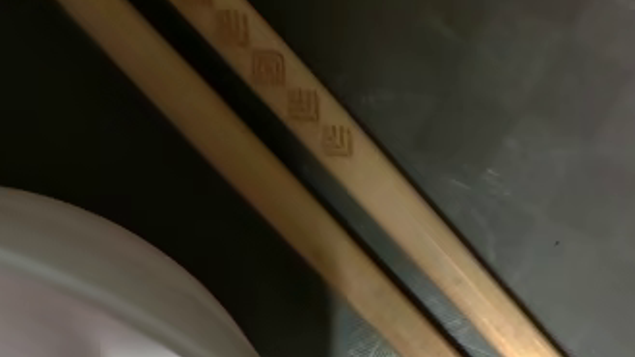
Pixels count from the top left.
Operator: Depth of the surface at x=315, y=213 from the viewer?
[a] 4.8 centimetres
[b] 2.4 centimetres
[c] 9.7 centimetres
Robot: c
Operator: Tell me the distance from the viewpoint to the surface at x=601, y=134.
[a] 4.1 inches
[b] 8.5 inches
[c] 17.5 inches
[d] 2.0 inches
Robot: a
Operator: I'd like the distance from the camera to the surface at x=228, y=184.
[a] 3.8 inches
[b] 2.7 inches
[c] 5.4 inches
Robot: a
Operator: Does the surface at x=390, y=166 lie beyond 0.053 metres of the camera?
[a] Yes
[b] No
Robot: a
